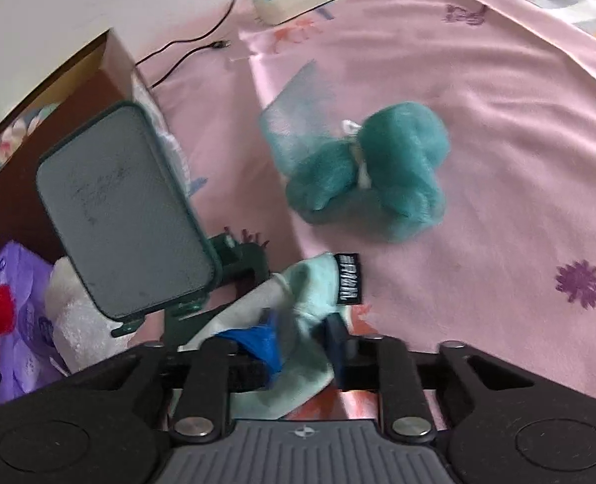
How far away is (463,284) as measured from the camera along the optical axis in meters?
0.159

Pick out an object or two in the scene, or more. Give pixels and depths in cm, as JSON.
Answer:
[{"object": "pale mint cloth", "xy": [301, 298], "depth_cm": 12.8}, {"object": "black tag", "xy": [348, 278], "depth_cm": 13.6}, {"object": "pink sheet", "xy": [530, 154], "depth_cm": 17.8}]

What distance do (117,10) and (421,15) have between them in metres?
0.502

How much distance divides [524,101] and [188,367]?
0.802 ft

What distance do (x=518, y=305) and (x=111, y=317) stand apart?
184mm

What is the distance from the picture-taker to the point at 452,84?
23.1 cm

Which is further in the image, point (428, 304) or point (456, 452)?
point (428, 304)

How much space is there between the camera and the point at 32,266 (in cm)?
24.1

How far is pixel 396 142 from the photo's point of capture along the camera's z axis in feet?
0.537

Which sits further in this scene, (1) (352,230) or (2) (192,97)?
(2) (192,97)

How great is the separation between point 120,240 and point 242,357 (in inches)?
3.17

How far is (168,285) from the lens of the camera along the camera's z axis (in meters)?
0.143

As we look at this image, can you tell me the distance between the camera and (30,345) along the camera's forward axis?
0.633ft

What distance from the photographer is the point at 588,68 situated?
0.611 feet

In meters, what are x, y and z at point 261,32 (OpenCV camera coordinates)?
(-0.043, -0.246, 0.383)

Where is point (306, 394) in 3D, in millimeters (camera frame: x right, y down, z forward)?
(3, 56, 128)

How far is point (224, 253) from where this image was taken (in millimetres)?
201

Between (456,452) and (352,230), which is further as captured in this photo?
(352,230)
